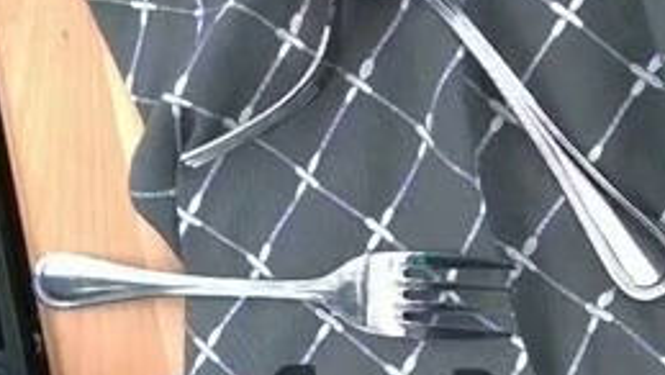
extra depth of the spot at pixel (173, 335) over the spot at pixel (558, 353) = 1.7 inches.
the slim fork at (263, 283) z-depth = 10.8 inches.
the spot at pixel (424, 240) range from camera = 10.4 inches.
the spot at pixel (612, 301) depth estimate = 10.1 inches.
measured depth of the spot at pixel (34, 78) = 13.0 inches.
